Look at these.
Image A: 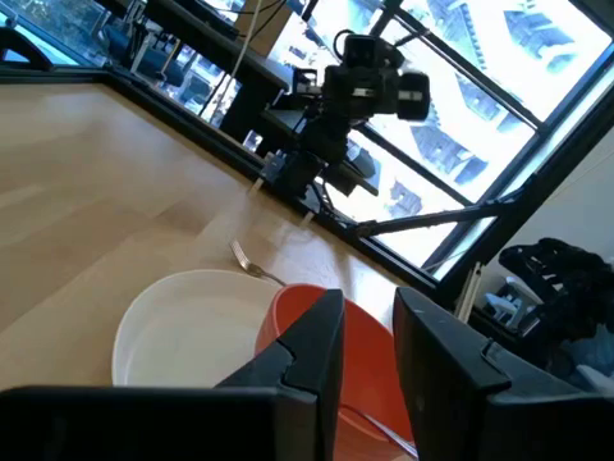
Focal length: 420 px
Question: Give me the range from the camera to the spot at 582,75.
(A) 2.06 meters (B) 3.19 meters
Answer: B

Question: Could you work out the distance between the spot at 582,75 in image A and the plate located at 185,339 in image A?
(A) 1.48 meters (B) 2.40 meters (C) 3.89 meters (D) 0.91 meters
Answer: C

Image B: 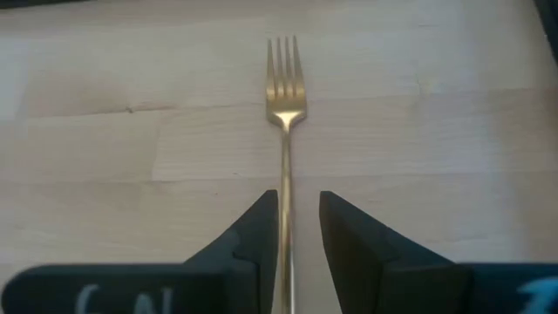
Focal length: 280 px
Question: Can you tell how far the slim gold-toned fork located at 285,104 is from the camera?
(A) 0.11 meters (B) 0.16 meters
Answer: B

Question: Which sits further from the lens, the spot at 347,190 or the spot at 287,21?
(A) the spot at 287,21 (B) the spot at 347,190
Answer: A

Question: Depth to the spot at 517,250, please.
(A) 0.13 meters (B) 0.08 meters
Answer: A

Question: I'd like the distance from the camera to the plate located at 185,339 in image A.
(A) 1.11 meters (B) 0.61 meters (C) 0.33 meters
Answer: C

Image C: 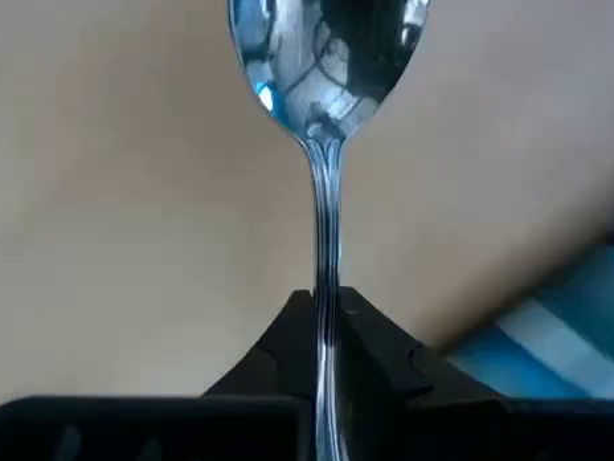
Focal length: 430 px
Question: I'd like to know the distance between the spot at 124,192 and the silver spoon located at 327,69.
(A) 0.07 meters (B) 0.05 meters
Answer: A

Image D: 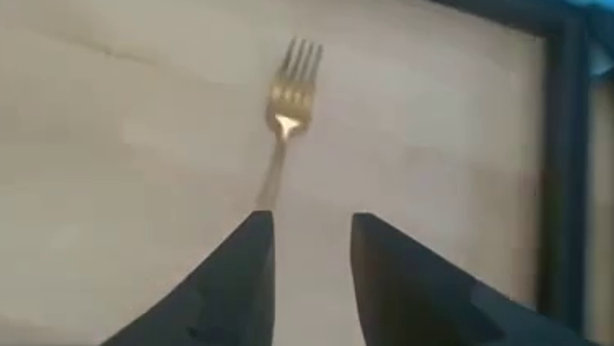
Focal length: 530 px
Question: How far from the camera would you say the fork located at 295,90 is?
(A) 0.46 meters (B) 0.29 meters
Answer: B

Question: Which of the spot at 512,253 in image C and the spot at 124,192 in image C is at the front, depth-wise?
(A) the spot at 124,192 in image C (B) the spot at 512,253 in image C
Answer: A

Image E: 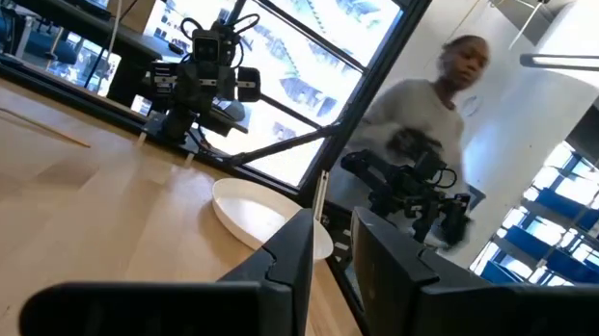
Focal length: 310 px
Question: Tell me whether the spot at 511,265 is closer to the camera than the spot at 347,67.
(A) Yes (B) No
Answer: B

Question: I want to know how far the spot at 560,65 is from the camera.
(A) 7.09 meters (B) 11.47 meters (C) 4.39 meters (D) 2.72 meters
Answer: D

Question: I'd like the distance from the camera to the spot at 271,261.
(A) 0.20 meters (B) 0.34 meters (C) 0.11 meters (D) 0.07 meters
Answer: D

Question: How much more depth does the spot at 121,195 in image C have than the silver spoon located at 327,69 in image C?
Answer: 0.04 meters.

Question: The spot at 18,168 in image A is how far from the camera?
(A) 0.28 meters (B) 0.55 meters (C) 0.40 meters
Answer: C

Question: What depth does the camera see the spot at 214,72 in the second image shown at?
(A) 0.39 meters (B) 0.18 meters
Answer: B

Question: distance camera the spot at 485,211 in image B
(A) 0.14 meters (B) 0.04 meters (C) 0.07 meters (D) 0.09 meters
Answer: A

